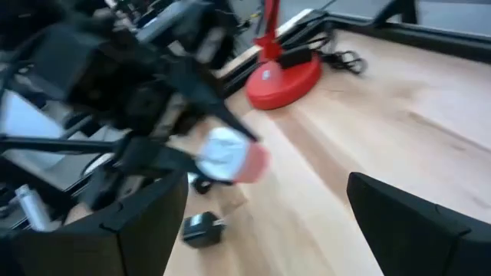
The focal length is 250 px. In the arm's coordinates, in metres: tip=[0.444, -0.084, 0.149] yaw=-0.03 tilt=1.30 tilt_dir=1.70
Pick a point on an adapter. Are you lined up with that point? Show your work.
Adapter: at (201, 230)
Spot straight below the gripper: below the picture
Gap right in the picture ≈ -0.146 m
Gap up in the picture ≈ 0.087 m
Picture right, in the arm's axes = (cos(yaw), sin(yaw)) = (cos(-0.03), sin(-0.03)) = (1.000, -0.030)
Picture up, in the arm's axes = (-sin(yaw), cos(yaw)) = (0.030, 1.000)
Move = gap right × picture right + gap up × picture up = -0.146 × (1.000, -0.030) + 0.087 × (0.030, 1.000) = (-0.143, 0.091) m
Target = tip + move = (0.444, -0.084) + (-0.143, 0.091) = (0.301, 0.007) m
Distance to move = √((-0.143)² + 0.091²) = 0.169 m
Lined up (within 0.02 m)? 0.169 ≥ 0.02, so no
